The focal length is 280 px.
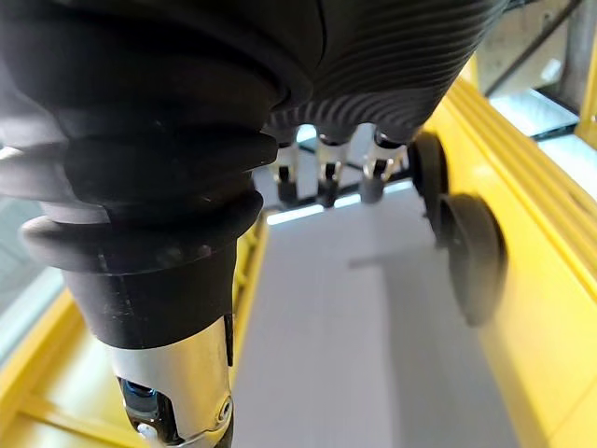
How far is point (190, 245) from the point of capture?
0.199 feet

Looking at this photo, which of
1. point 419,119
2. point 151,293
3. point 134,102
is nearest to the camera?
point 134,102

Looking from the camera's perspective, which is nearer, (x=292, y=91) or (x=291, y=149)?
(x=292, y=91)

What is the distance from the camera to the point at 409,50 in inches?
2.94

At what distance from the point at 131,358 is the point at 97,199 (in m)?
0.048

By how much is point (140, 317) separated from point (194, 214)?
0.032 meters

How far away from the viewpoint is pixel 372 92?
9.3cm

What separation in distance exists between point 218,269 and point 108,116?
0.137 ft

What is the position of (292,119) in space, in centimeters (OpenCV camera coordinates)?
(0.1, -4.4, 10.6)

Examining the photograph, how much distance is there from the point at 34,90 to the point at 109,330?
2.22 inches

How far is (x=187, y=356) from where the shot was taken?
0.081 metres

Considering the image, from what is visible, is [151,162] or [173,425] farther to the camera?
[173,425]

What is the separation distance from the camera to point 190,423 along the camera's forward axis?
94mm

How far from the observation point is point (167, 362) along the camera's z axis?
7.9cm

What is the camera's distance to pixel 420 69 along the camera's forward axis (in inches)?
3.25

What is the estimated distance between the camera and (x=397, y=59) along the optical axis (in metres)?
0.078

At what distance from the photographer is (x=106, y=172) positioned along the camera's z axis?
49 millimetres

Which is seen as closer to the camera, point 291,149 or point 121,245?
point 121,245

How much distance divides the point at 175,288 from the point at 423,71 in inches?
3.65

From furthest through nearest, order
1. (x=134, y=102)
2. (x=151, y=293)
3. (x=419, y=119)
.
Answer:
(x=419, y=119)
(x=151, y=293)
(x=134, y=102)

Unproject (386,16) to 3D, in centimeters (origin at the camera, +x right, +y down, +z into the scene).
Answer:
(2.2, -5.1, 6.4)

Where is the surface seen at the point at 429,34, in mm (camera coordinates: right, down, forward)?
(35, -50, 70)

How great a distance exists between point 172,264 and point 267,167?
0.332 ft
